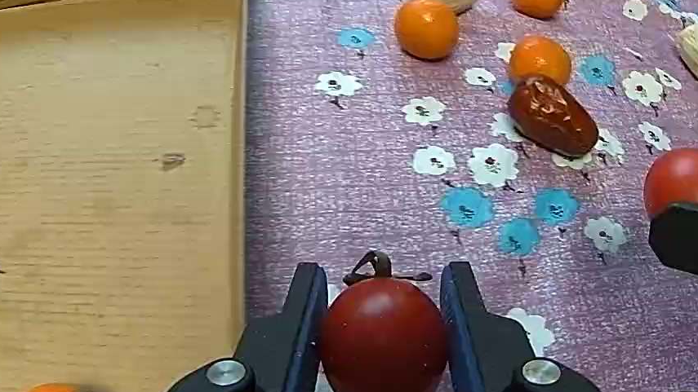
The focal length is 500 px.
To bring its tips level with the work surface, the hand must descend 5.1 centimetres.
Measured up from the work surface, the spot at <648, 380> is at 0.0 centimetres.
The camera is 17.4 centimetres above the work surface.
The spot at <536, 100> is 2.1 centimetres above the work surface.
